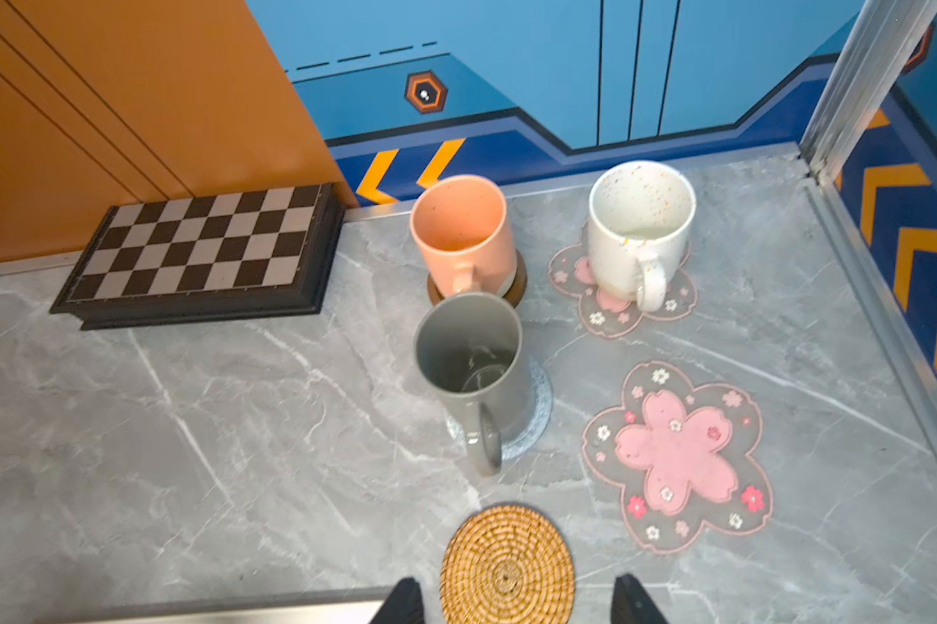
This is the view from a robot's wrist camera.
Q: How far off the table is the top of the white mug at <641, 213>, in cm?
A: It reaches 9.7 cm.
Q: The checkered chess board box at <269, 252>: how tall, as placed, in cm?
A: It's 3.9 cm tall.
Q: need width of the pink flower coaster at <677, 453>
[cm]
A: It measures about 14.6 cm.
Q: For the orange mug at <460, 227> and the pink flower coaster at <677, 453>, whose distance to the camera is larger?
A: The farther one is the orange mug.
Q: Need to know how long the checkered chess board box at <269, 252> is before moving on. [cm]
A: 32.3 cm end to end.
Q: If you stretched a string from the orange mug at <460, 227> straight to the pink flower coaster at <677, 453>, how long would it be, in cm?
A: roughly 29.2 cm
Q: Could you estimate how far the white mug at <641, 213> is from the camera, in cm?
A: About 43.5 cm from the camera.
